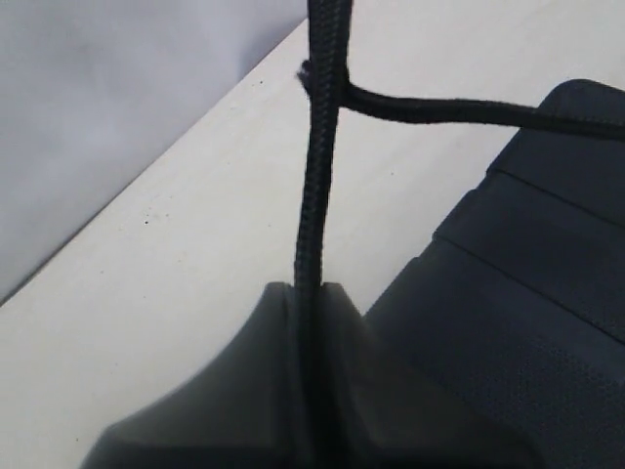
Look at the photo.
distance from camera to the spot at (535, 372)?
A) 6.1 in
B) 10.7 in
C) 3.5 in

A)

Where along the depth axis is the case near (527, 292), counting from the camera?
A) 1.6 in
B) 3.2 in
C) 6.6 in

C)

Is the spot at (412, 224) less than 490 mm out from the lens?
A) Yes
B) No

A)

